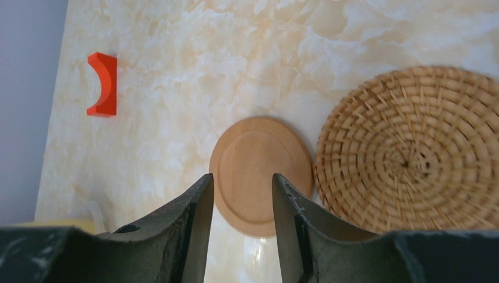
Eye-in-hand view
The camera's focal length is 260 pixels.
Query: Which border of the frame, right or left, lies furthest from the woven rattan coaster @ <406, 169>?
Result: left
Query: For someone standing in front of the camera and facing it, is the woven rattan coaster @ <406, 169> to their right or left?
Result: left
